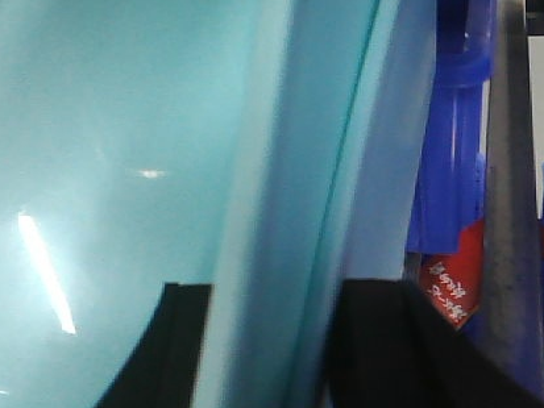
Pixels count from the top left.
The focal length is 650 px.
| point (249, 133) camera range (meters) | 0.09 |
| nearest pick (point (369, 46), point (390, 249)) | point (369, 46) |
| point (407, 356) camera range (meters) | 0.09 |
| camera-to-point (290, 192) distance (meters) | 0.09 |
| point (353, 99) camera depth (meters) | 0.12 |
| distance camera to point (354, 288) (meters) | 0.11 |
